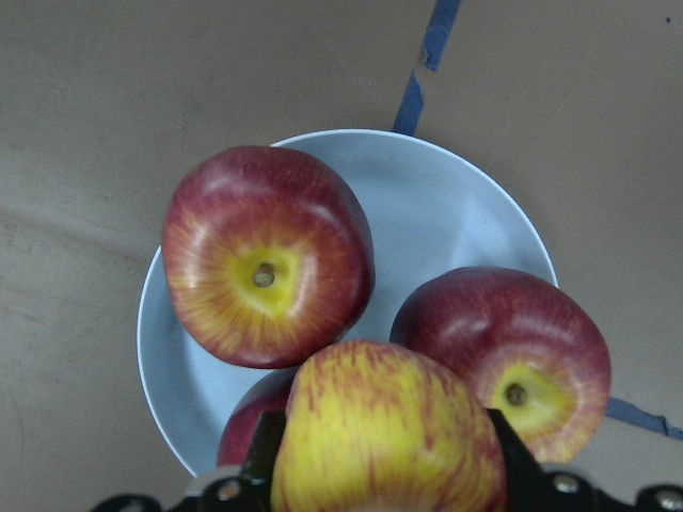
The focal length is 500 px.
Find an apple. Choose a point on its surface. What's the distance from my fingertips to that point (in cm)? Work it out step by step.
Where the fingertips would meet: at (380, 434), depth ~ 16.0 cm
Apple: at (267, 240), depth ~ 15.5 cm
Forward = object depth - fingertip depth = 15.5 - 16.0 = -0.5 cm
Right of the fingertips ~ -3.6 cm
Down from the fingertips ~ -6.2 cm
Total distance = sqrt(forward**2 + right**2 + down**2) = sqrt((-0.5)**2 + (-3.6)**2 + (-6.2)**2) = 7.2 cm
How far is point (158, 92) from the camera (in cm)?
21.5
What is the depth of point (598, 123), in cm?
22.3
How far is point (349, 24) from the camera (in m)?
0.214
